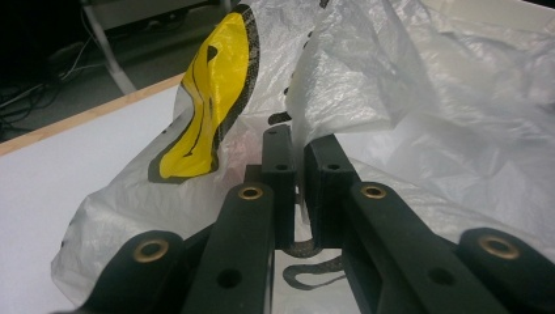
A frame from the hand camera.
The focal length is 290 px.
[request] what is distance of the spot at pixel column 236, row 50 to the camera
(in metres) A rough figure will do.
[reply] about 0.12 m
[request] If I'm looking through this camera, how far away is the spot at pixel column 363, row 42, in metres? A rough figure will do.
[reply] about 0.13 m
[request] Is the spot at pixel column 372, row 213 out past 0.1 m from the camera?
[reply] no
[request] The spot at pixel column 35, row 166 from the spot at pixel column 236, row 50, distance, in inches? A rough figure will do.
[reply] about 13 in
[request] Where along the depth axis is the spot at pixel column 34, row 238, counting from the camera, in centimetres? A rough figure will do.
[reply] about 27 cm
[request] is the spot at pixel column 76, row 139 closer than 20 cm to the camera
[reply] no
